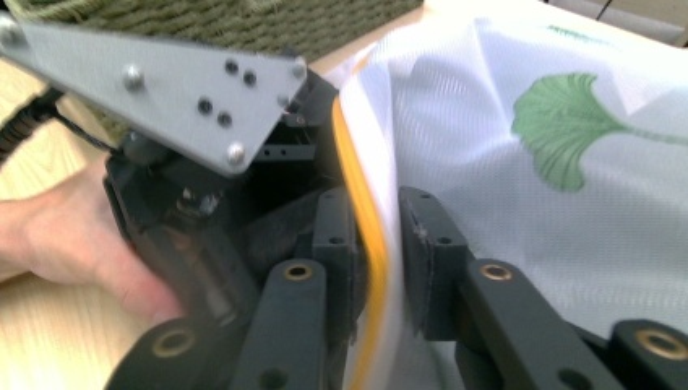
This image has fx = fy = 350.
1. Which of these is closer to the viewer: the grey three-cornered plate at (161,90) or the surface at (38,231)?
the grey three-cornered plate at (161,90)
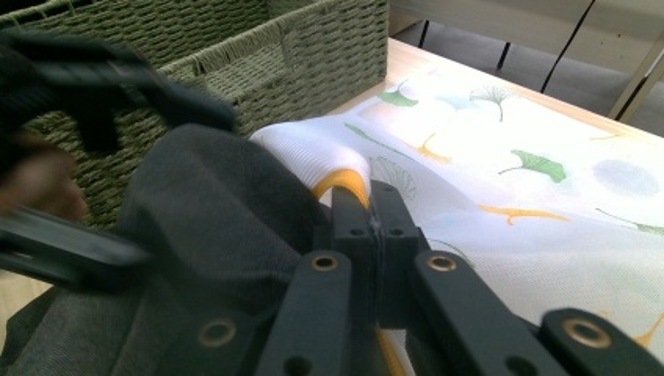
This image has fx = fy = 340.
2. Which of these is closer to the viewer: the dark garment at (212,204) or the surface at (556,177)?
the dark garment at (212,204)
